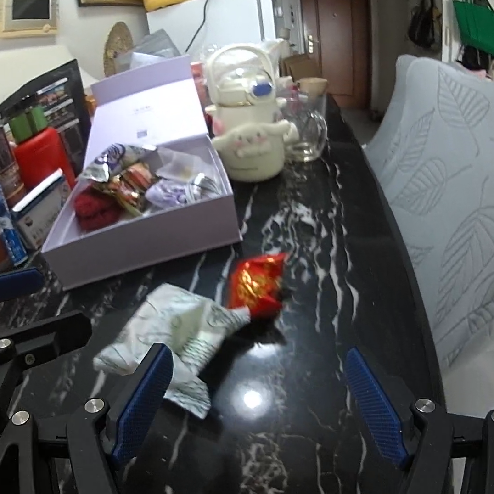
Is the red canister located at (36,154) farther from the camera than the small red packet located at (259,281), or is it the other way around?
The red canister
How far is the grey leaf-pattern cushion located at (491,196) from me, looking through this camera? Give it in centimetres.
24.3 centimetres
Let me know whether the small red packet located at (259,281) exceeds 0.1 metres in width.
No
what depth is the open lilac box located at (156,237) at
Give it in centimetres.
27.3 centimetres
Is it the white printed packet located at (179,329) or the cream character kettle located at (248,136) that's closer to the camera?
The white printed packet
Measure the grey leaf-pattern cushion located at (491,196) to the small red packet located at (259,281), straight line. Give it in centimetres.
29.2 centimetres
